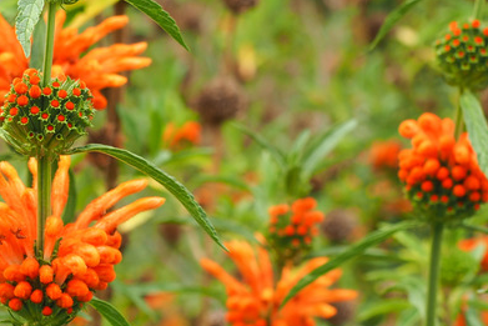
1. Please compare the green leaf at pixel (159, 179) and the green stem at pixel (433, 287) and say which is nearer to the camera.
the green leaf
2. What's the biggest dimension of the green leaf at pixel (159, 179)? [metres]
around 0.064 meters
